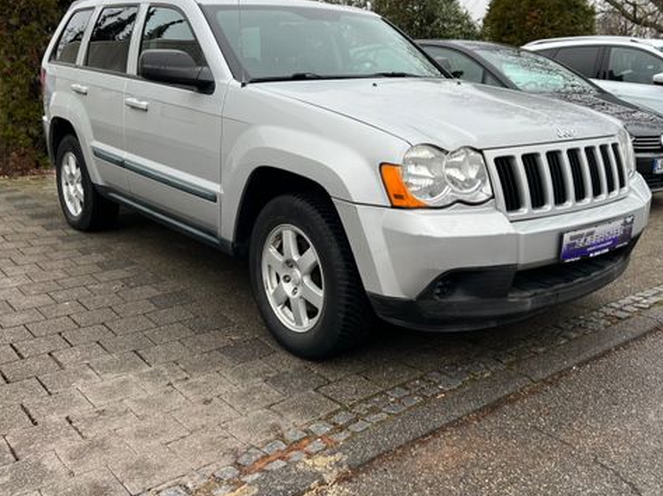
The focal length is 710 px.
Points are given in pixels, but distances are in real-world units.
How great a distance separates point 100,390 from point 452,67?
496 cm

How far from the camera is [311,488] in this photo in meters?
2.52

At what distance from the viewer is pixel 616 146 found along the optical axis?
358 cm

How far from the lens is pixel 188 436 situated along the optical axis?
282 centimetres

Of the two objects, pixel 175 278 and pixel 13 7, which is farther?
pixel 13 7

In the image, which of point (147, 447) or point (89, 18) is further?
point (89, 18)

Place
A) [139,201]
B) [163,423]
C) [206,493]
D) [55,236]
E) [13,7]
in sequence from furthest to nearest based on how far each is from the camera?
1. [13,7]
2. [55,236]
3. [139,201]
4. [163,423]
5. [206,493]

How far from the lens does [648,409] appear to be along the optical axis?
305 cm

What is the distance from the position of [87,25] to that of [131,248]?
1748mm

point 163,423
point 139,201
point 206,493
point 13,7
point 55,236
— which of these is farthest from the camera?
point 13,7

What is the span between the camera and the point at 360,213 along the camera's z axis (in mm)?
2914

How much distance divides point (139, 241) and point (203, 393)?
2.77m

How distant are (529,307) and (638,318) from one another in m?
1.41

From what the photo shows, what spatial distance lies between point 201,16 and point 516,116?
1.92 m

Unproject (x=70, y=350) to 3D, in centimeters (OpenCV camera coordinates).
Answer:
(-130, 51, 359)

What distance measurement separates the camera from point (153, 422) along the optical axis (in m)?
2.92

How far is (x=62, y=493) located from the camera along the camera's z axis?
8.07ft

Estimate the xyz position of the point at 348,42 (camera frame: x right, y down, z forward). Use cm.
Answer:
(10, -128, 433)

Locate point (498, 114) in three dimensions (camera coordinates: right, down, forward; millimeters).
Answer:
(792, -635, 3306)

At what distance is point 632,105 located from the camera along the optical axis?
22.8ft

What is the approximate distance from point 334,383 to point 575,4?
12145mm

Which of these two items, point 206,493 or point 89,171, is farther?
point 89,171

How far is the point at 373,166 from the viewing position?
2.89 meters
